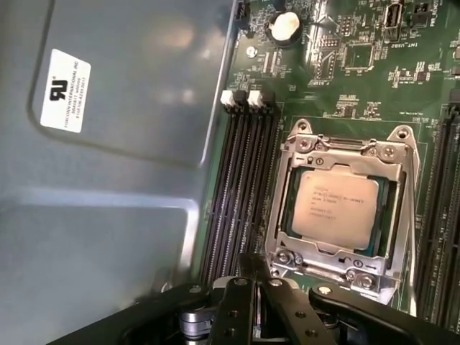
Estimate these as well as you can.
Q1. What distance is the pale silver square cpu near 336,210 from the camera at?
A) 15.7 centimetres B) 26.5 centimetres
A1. A

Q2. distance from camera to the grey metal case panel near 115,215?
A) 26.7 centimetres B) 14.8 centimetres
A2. B

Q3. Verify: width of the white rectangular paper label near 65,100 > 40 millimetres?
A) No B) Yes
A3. A

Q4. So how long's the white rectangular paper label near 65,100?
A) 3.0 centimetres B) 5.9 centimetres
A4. A

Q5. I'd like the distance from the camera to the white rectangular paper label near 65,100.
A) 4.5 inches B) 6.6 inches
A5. A

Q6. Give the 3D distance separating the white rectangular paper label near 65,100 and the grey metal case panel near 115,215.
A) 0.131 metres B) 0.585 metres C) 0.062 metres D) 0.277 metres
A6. C

